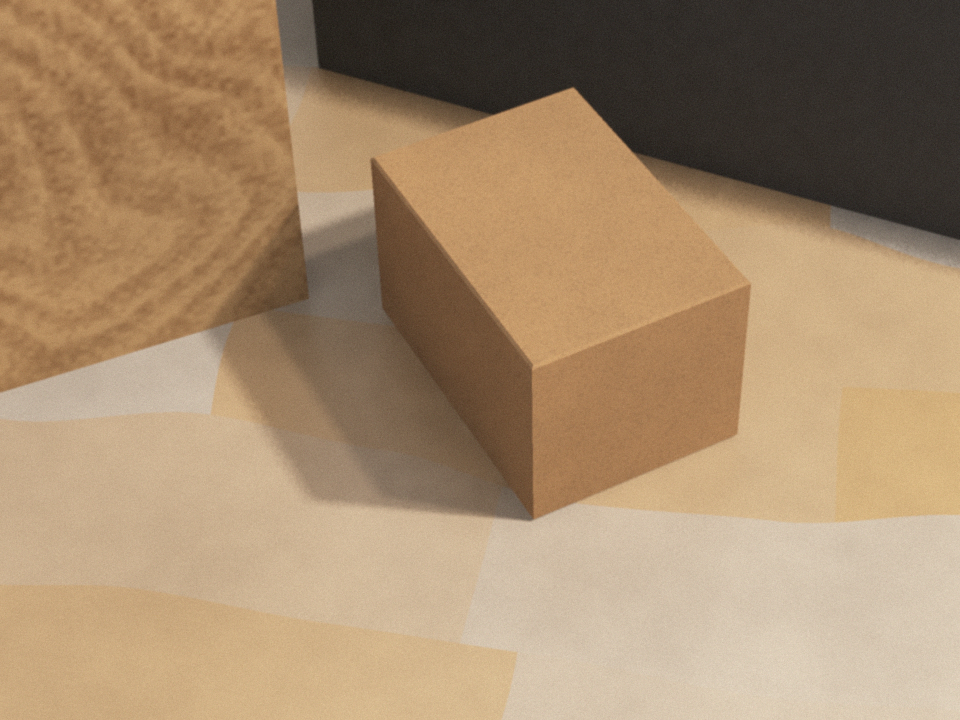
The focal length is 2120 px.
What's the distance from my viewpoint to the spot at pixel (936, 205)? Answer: 63.0 centimetres
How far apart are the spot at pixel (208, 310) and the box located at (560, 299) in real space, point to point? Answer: 12.3 centimetres
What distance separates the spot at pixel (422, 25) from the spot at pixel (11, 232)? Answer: 16.6 centimetres
